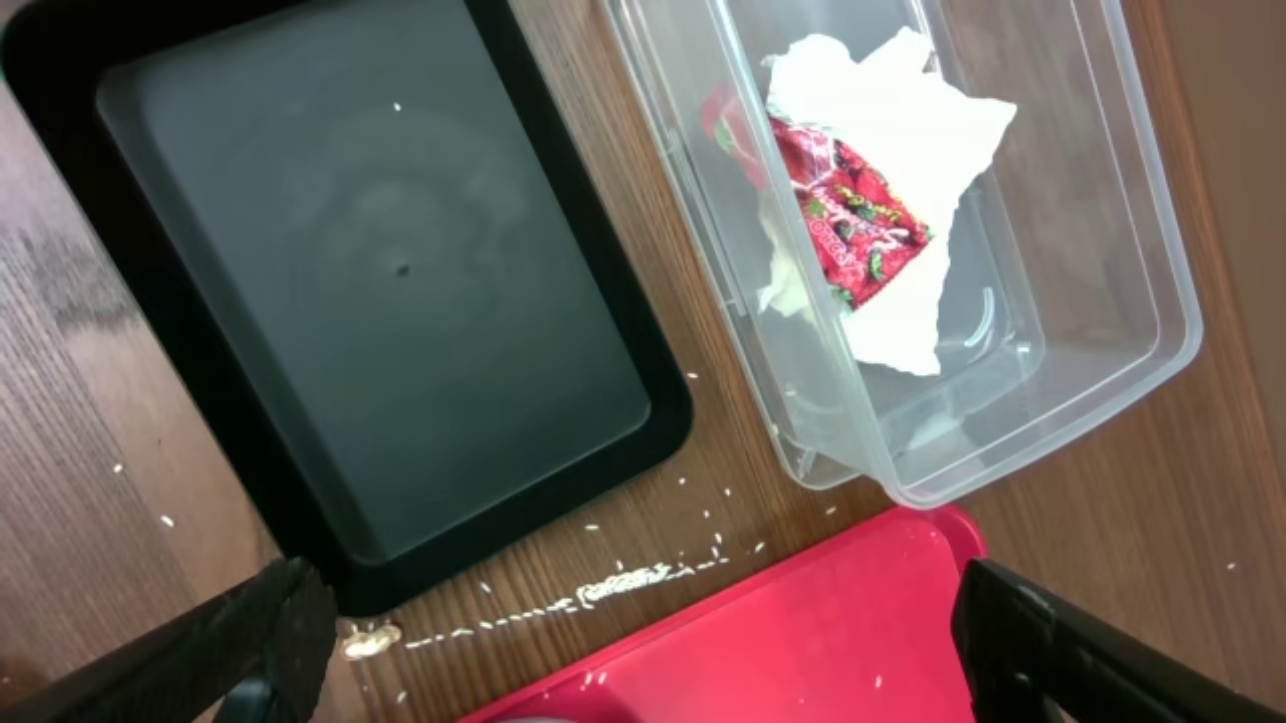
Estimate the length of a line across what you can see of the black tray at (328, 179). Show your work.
True size ~ 20.4 cm
Edges: (158, 335), (558, 117)
Size in pixels = sqrt((558 - 158)**2 + (335 - 117)**2) = 456 px
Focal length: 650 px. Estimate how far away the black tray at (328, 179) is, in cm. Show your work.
Depth = focal length * true size / size in pixels = 650 * 20.4 / 456 = 29.1 cm
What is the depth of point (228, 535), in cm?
29.6
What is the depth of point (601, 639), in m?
0.34
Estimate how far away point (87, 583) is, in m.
0.28
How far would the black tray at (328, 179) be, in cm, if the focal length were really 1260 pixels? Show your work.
Depth = focal length * true size / size in pixels = 1260 * 20.4 / 456 = 56.4 cm
